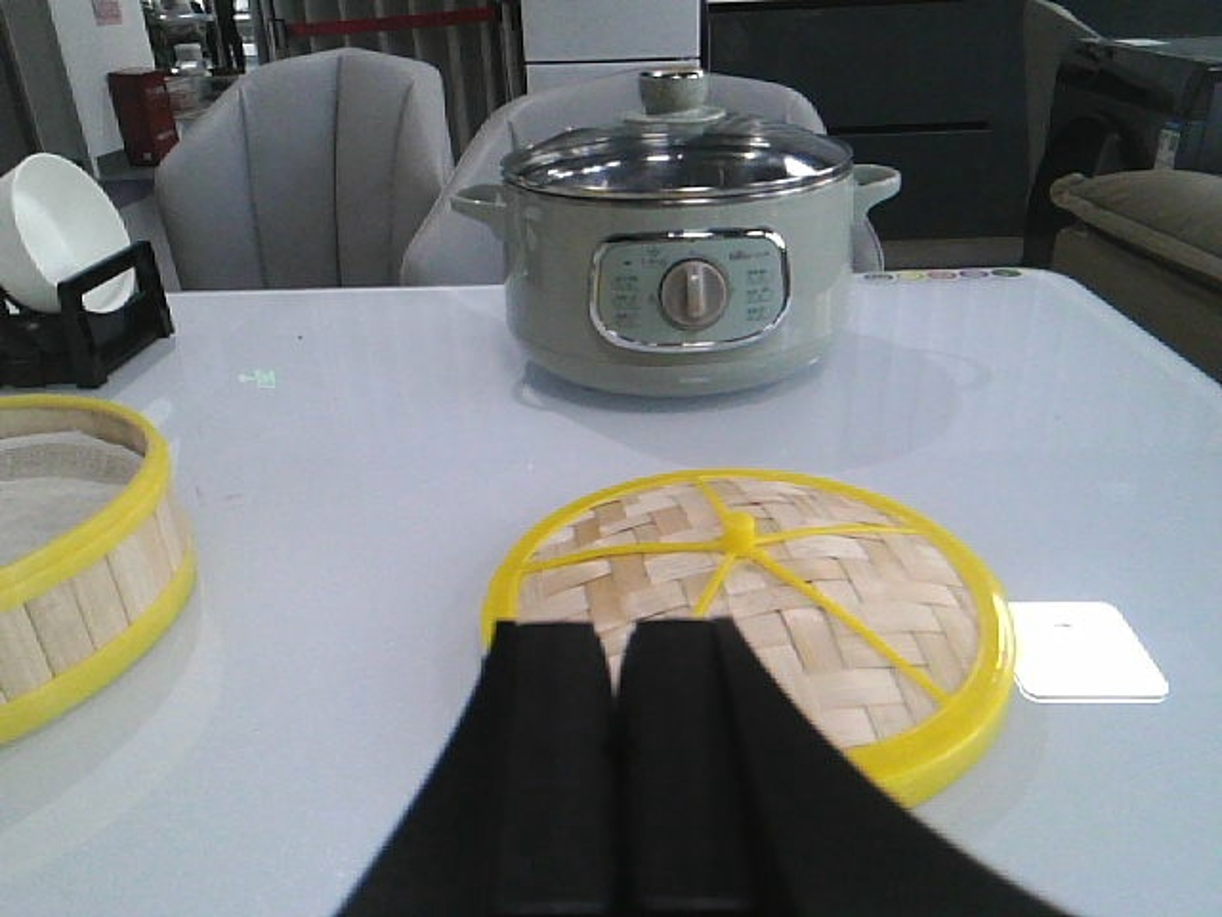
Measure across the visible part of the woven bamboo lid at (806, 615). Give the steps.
Actual size: about 21.5 cm
Edge pixels: (554, 514), (1006, 695)
Size in pixels = sqrt((1006 - 554)^2 + (695 - 514)^2) = 487 px
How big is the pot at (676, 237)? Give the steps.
Actual size: about 25.6 cm
Edge pixels: (504, 160), (839, 328)
Size in pixels = sqrt((839 - 504)^2 + (328 - 160)^2) = 375 px
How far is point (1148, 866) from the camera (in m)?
0.30
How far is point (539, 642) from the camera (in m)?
0.11
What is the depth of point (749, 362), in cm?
58.6
